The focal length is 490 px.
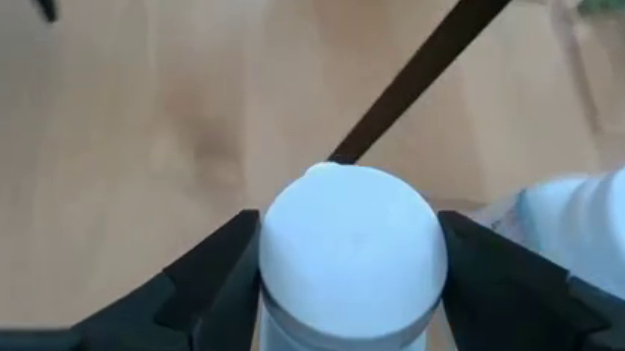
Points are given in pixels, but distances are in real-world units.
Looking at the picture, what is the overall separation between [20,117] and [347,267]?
0.192m

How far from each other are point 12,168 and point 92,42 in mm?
77

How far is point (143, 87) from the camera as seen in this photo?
245 mm

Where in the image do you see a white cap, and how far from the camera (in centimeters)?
[352,243], 10.2 centimeters

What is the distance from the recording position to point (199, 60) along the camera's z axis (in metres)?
0.262

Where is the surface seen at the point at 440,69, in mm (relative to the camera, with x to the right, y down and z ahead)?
(29, -24, 111)

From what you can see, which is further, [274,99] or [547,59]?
[547,59]

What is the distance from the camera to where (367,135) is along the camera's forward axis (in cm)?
14.1

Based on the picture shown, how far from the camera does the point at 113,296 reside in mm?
203

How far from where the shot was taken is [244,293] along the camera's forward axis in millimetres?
88

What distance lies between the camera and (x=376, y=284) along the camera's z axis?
0.317 feet

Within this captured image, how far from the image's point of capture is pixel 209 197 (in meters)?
0.234

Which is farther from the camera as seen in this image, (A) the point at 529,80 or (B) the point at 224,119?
(A) the point at 529,80

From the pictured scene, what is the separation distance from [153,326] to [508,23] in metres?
0.364

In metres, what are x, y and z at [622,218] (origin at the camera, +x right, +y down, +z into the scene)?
(0.083, 0.011, 0.132)

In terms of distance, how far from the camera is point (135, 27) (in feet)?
0.844

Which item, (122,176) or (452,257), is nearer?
(452,257)

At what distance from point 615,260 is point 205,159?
0.577 feet
